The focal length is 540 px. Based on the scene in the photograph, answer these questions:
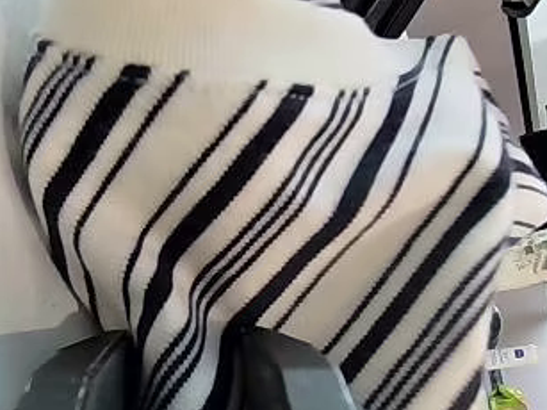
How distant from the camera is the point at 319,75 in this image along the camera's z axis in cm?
10.6

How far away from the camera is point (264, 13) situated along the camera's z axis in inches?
3.97

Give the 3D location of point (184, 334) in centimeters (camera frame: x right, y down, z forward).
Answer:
(-1.5, 2.2, 9.0)

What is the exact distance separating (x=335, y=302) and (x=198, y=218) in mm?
29

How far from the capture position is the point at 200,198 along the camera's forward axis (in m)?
0.099

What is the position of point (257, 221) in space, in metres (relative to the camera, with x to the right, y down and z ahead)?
(-0.003, 0.003, 0.101)

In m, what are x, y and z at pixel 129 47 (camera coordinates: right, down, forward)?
(-0.024, -0.026, 0.094)

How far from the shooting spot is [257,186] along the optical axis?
10.1 cm

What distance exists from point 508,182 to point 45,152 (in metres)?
0.082

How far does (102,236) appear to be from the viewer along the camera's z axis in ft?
0.304

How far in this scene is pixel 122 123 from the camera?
0.094m

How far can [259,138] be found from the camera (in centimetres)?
10.2

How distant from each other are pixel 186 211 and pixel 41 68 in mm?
35

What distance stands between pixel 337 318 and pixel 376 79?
0.044 meters

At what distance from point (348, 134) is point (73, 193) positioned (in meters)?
0.051

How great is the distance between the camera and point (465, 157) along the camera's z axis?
10.5 centimetres

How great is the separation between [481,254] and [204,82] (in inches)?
2.26

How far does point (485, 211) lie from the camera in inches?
4.10
